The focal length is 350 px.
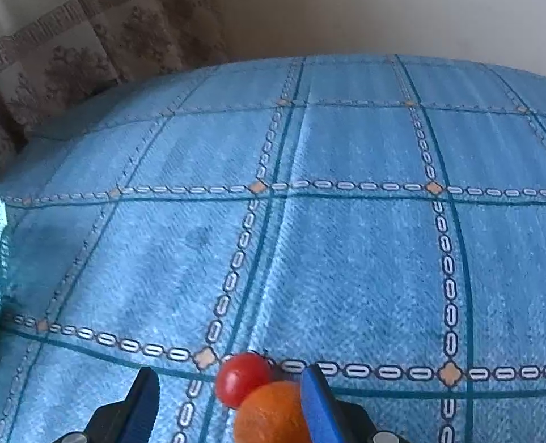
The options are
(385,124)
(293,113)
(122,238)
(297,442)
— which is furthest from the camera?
(293,113)

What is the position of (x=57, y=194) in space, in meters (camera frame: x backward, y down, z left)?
(-0.302, -0.036, 0.212)

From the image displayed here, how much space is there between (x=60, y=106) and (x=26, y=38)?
0.15 meters

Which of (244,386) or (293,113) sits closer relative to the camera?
(244,386)

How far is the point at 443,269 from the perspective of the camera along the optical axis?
7.17 inches

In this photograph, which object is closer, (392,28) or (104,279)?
(104,279)

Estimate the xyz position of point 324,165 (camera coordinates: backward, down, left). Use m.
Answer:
(-0.257, -0.043, -0.039)

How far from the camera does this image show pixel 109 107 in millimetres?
435

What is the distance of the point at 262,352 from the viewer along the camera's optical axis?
6.56 inches

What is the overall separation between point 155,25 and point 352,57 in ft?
1.55

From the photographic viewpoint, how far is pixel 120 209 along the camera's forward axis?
26.2cm

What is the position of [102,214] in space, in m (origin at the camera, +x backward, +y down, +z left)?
(-0.263, -0.009, 0.138)

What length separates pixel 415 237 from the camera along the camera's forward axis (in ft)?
0.66

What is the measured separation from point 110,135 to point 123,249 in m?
0.19

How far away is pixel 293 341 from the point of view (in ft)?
0.55

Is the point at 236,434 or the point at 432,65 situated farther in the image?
the point at 432,65

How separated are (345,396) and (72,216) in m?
0.26

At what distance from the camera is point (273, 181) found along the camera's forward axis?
25.5 centimetres

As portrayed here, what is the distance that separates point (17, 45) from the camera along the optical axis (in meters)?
0.39

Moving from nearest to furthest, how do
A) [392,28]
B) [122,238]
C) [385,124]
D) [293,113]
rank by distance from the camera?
[122,238] < [385,124] < [293,113] < [392,28]

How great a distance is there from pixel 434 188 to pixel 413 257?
6.4cm

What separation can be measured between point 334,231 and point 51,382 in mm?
199

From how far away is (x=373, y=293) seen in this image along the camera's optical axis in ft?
0.59
